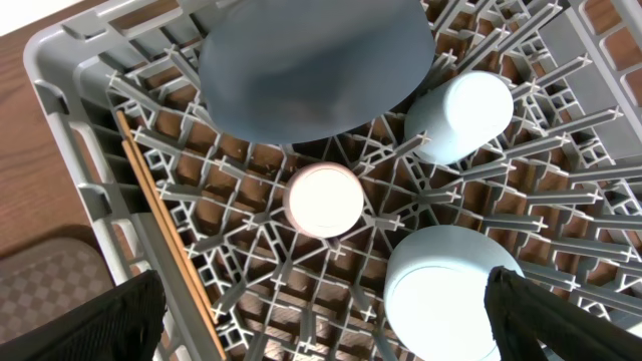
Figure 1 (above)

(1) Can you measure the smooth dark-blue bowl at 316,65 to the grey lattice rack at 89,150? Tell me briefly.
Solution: Looks like 22.3 cm.
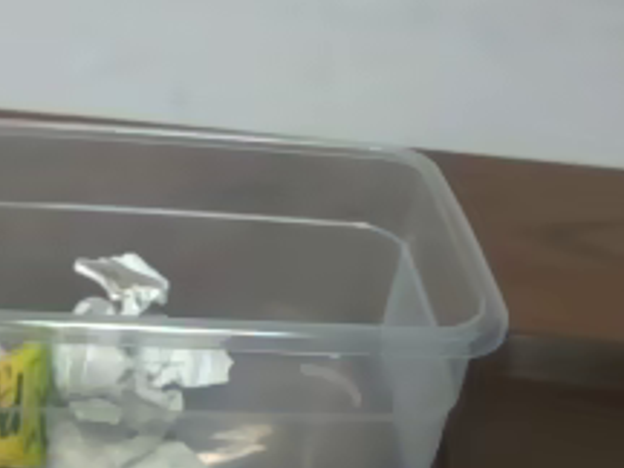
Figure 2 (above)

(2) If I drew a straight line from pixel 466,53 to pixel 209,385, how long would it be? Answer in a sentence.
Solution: It's about 39.1 cm.
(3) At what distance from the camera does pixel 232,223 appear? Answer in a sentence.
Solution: The depth is 37.3 cm.
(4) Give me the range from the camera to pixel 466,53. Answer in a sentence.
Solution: Pixel 466,53 sits about 60.1 cm away.
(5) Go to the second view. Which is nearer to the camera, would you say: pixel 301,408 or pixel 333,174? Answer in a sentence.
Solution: Pixel 301,408 is closer.
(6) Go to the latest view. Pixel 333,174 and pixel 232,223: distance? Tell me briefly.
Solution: Estimated: 4.4 cm.
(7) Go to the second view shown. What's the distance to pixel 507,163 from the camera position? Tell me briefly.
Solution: Looks like 62.7 cm.
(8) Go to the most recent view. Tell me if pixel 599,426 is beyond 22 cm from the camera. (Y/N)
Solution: Y
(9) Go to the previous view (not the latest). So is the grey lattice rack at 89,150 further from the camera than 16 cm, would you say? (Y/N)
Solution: Y
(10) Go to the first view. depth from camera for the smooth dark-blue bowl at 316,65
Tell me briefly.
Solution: 21.1 cm, roughly.
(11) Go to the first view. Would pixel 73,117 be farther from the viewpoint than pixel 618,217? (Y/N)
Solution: N
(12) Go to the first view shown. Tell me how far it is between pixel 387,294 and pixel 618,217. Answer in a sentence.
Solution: That's roughly 26.1 cm.
